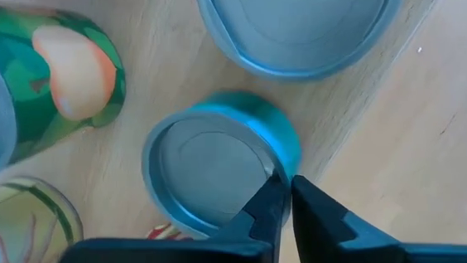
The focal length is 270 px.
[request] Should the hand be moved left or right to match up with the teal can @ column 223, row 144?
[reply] Left!
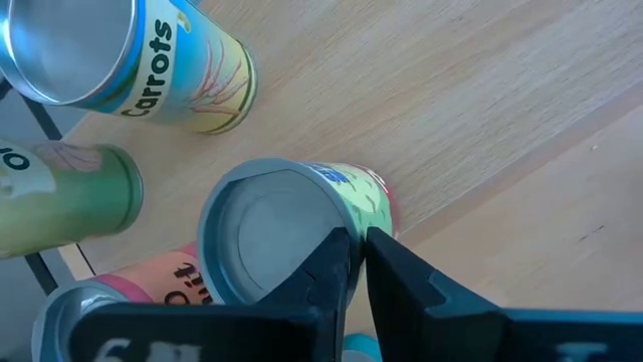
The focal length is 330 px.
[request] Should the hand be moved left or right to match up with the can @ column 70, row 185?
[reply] Left!
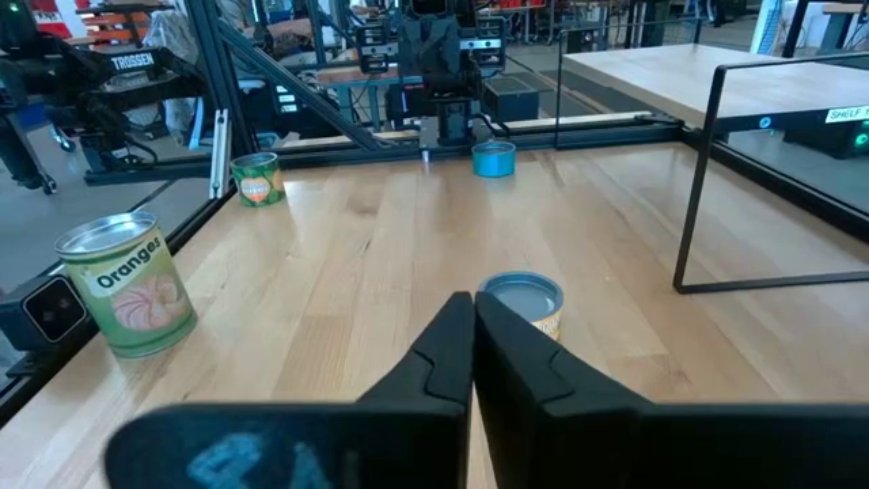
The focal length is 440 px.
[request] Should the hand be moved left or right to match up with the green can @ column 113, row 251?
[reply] Left!
